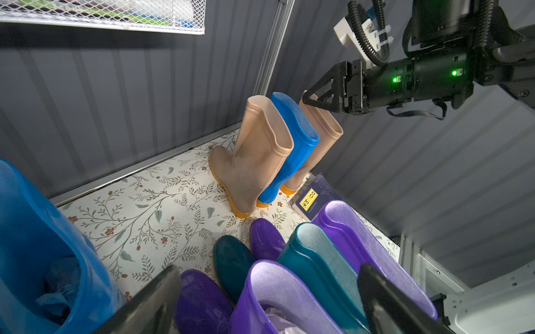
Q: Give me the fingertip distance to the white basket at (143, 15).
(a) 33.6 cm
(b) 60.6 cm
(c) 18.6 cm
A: (a) 33.6 cm
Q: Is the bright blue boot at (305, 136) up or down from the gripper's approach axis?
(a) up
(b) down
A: (b) down
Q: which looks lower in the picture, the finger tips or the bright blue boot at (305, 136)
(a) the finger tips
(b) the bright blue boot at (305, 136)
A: (a) the finger tips
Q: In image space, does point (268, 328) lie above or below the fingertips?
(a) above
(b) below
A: (b) below
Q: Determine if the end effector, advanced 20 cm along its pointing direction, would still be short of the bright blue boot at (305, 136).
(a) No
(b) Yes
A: (b) Yes
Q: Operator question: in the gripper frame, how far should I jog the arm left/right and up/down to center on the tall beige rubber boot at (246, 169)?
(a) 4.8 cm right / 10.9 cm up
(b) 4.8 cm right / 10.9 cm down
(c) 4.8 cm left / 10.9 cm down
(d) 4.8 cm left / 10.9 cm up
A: (c) 4.8 cm left / 10.9 cm down
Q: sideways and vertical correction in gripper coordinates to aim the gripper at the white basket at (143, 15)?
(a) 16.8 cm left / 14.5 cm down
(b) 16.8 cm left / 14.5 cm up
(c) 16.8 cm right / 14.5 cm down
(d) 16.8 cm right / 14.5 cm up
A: (b) 16.8 cm left / 14.5 cm up
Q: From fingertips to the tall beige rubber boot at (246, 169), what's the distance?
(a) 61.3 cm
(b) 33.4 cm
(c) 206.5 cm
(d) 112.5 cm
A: (b) 33.4 cm
